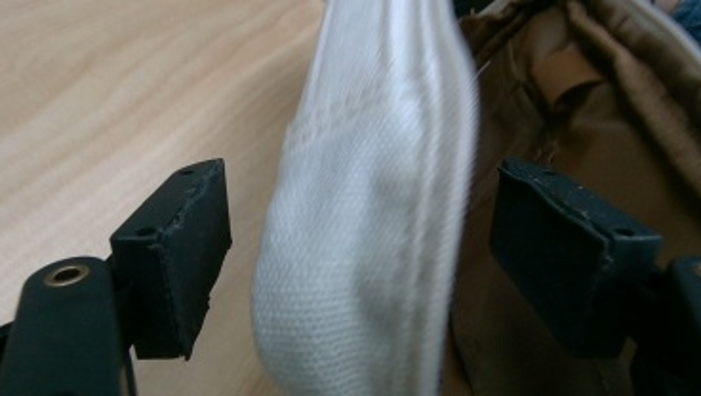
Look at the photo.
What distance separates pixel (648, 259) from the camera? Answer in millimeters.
Estimated at 71 millimeters.

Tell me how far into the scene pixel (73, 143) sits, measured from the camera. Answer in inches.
Somewhere near 6.3 inches.

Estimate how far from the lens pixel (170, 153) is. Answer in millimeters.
175 millimeters.

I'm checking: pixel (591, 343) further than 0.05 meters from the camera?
Yes.

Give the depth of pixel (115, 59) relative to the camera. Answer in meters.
0.199 meters from the camera.

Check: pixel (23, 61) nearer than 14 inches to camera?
Yes.

